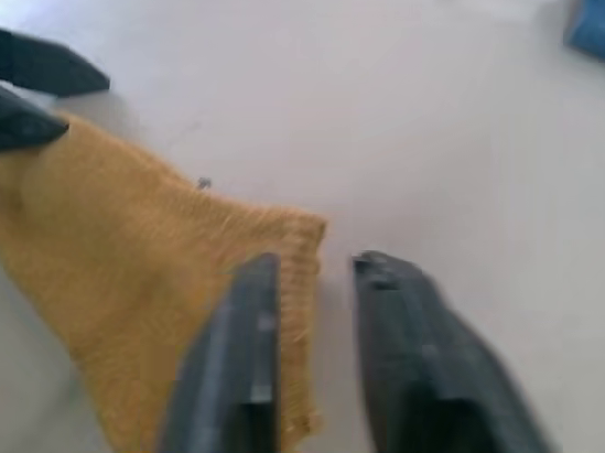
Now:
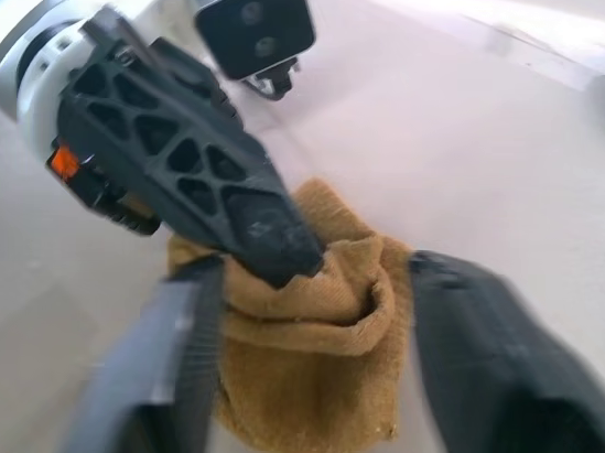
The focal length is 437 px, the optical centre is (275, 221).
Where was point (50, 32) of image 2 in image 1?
out of view
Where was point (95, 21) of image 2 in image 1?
out of view
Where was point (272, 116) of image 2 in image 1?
[200, 110]
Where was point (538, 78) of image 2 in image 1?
[481, 17]
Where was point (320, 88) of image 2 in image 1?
[248, 70]
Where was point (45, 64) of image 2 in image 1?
out of view
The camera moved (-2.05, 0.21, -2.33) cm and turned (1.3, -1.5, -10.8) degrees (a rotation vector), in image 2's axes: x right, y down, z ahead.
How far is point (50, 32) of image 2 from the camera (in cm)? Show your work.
In image 1: out of view, so can't triangulate
Depth ≈ 15.8 cm
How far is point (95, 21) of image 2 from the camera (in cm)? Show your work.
In image 1: out of view, so can't triangulate
Depth ≈ 12.6 cm
